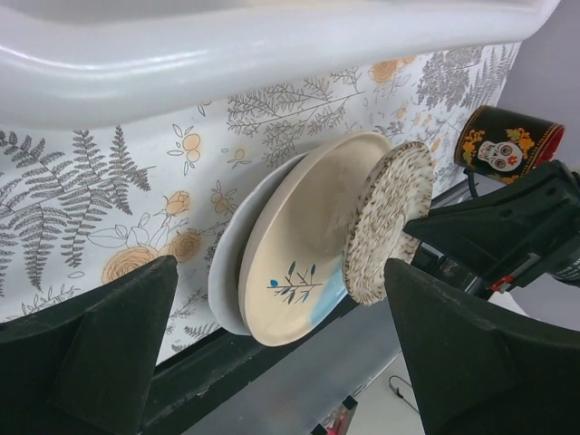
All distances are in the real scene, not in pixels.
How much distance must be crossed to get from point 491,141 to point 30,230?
566 mm

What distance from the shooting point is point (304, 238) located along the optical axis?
0.943ft

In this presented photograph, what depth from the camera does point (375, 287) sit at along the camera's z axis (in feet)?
1.04

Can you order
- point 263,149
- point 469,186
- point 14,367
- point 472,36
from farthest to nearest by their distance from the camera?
point 469,186, point 263,149, point 472,36, point 14,367

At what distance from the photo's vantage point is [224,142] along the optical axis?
25.0cm

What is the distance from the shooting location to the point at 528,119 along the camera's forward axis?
0.51m

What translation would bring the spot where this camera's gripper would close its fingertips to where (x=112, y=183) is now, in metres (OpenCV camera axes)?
(-0.099, -0.040, 0.059)

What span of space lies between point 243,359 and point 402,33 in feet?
1.25

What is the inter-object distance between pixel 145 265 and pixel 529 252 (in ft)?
0.94

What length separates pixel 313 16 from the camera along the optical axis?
92 mm

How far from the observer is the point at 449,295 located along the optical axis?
0.325 feet

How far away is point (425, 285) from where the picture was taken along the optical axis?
0.11m

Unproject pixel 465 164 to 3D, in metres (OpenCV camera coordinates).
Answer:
(0.294, -0.091, 0.569)

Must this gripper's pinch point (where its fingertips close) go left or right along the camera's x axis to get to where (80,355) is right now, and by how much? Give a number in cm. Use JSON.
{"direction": "left", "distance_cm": 4.5}

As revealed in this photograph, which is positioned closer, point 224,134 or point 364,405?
point 224,134

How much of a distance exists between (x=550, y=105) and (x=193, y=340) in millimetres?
655

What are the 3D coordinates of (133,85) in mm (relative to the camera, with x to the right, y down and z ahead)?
(-28, -26, 67)

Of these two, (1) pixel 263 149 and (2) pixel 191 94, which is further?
(1) pixel 263 149

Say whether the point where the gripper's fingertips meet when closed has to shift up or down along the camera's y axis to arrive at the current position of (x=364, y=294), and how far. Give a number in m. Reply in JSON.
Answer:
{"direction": "down", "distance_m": 0.043}

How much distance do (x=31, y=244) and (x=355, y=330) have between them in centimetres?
56.2

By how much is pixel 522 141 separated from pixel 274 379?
48.4cm

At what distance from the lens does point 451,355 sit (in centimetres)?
9.1

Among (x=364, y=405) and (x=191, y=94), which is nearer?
(x=191, y=94)

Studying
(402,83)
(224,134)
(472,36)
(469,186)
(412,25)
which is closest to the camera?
(412,25)

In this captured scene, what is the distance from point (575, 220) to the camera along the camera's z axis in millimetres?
257

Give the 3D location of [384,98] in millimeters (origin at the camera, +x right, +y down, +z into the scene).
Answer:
(104, -125, 361)

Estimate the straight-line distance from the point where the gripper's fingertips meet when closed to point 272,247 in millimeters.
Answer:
112
